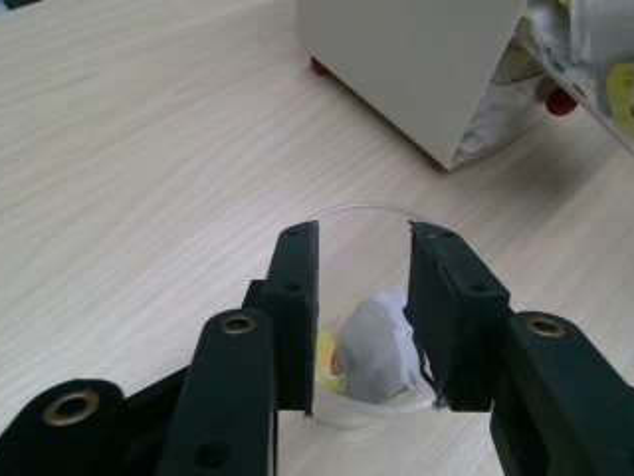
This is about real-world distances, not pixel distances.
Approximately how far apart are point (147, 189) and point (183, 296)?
3.07 inches

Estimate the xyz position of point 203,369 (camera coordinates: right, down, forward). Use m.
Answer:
(-0.016, 0.019, 0.062)

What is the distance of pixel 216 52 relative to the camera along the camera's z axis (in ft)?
1.123

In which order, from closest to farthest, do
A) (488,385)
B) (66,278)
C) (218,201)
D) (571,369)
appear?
1. (571,369)
2. (488,385)
3. (66,278)
4. (218,201)

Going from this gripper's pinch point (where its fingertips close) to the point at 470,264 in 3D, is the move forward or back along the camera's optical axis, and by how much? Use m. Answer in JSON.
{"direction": "back", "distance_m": 0.025}

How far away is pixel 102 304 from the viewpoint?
0.733 feet

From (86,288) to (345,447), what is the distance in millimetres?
154

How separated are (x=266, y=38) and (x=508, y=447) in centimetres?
35.6

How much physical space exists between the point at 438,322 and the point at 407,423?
5.18 inches

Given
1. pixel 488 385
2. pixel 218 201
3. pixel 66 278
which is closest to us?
pixel 488 385

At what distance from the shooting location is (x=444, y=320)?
0.280ft

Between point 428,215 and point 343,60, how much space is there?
12.0 cm

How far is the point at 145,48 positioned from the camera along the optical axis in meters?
0.340

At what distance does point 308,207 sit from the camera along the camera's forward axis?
0.867 feet

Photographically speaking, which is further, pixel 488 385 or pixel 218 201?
pixel 218 201

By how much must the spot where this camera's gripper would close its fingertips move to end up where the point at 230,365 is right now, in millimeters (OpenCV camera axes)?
(-25, 11, -50)

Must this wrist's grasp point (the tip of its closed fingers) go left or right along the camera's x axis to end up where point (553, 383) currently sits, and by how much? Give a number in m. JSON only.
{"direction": "right", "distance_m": 0.020}

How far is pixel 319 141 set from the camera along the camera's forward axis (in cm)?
29.4

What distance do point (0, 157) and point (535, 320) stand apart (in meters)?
0.315

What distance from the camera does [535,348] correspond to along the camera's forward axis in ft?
0.215

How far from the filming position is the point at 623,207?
11.00 inches

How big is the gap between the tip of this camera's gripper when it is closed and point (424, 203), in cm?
17.1

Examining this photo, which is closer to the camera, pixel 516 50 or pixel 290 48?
pixel 516 50

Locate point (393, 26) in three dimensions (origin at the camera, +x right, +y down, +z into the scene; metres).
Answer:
(0.043, -0.119, 0.241)

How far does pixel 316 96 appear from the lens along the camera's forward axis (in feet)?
1.052

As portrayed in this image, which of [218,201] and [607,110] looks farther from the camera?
[218,201]

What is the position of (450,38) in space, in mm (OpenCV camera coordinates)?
(67, -100, 214)
